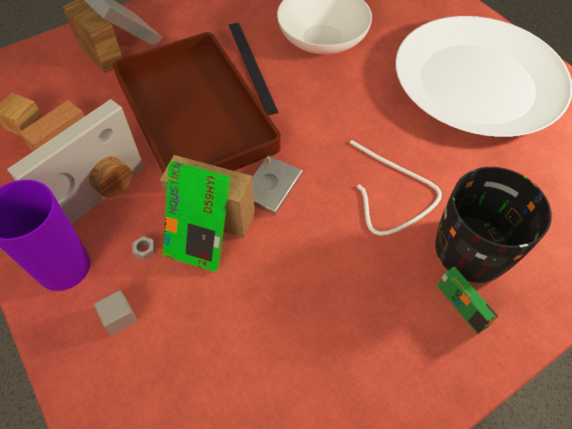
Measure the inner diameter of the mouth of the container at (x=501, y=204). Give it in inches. 4.2
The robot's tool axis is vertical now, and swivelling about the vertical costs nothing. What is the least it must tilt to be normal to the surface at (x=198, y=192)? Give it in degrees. 59
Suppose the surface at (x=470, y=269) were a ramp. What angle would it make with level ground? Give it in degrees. 85
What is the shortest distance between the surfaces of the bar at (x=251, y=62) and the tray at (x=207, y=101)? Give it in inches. 0.3
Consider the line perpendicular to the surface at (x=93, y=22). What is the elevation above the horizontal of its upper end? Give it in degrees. 90
